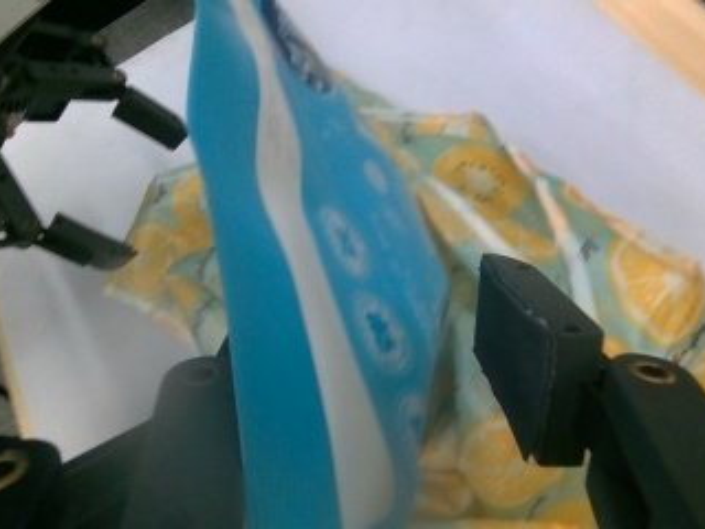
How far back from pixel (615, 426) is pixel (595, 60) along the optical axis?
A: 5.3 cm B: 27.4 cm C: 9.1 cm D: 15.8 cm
B: 27.4 cm
